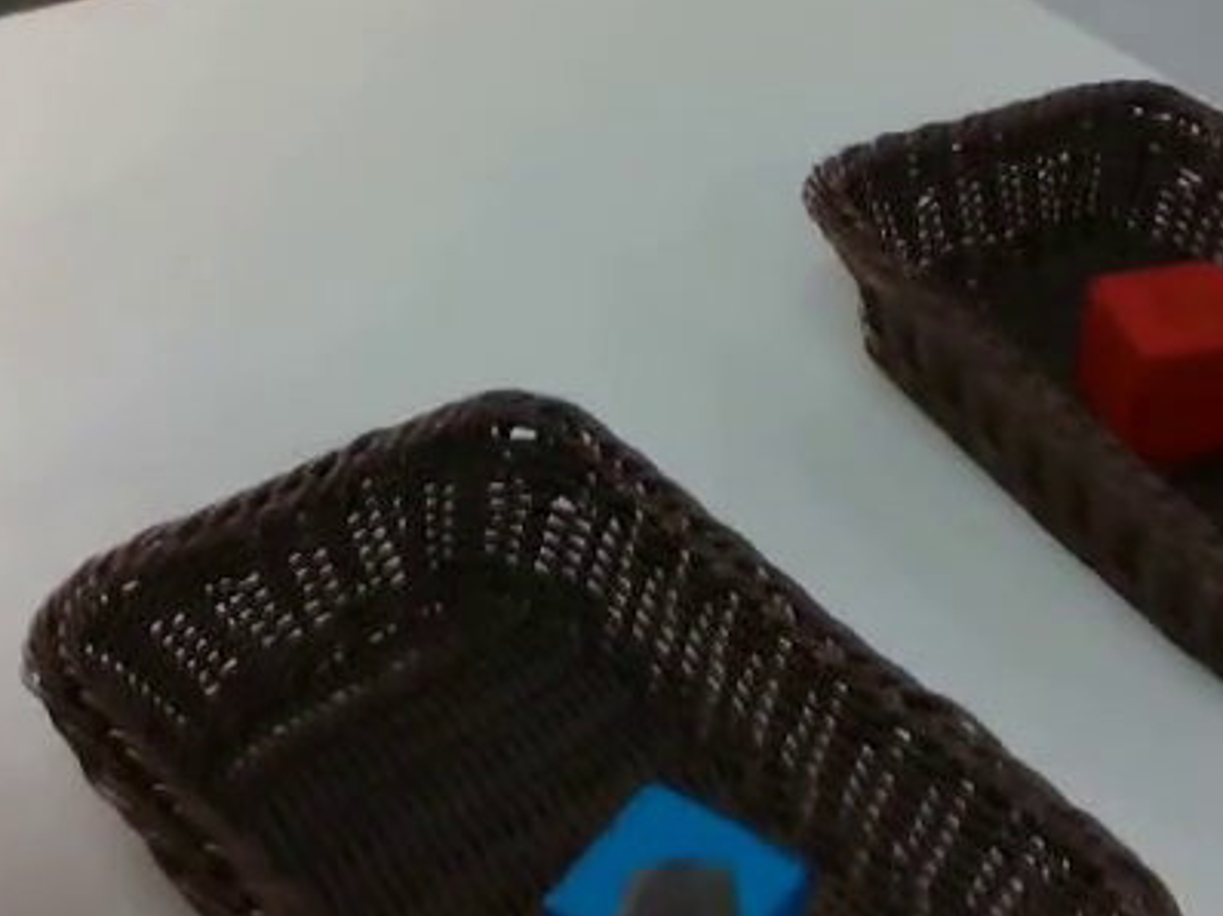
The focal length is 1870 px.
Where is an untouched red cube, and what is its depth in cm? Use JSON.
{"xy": [1181, 351], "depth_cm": 63.4}
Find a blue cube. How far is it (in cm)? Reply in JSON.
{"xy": [662, 828], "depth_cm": 47.4}
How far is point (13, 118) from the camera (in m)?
0.84
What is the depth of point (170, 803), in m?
0.47
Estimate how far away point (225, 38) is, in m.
0.91
